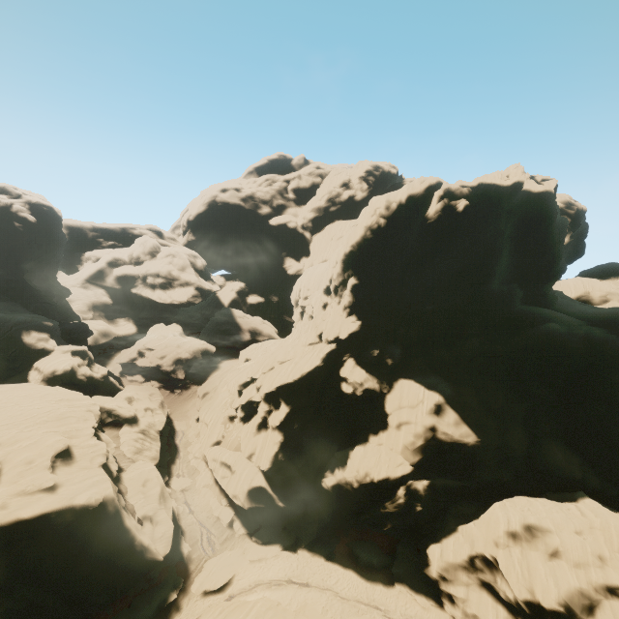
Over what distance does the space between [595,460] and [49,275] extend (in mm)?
92037

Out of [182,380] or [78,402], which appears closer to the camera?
[78,402]

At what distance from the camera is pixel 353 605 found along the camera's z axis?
28.9m

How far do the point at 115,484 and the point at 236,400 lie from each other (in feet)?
62.2

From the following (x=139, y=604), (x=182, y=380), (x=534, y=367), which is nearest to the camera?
(x=139, y=604)

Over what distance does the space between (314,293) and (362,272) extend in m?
16.7

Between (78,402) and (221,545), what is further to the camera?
(78,402)

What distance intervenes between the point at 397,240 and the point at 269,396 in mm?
26345

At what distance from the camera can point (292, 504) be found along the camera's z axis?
37.1m

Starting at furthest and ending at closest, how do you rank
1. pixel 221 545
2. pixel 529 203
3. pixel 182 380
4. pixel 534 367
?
pixel 182 380, pixel 529 203, pixel 534 367, pixel 221 545

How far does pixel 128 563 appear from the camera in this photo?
27391 millimetres

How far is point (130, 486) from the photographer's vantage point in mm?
33812

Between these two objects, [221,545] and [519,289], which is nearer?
[221,545]

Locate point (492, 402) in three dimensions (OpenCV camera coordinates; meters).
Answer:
(21.39, 10.89, 36.12)

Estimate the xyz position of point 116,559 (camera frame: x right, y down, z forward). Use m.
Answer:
(-16.69, 21.62, 26.77)

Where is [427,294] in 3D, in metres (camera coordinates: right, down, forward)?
(15.91, -2.01, 41.56)

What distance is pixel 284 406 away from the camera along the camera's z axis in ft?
124

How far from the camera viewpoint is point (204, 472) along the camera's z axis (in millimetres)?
42875

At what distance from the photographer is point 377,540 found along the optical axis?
35000mm

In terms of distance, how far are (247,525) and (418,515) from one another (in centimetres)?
1979

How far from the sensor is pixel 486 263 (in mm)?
39281

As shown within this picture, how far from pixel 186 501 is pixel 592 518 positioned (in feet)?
137

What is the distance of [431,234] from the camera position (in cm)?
3644
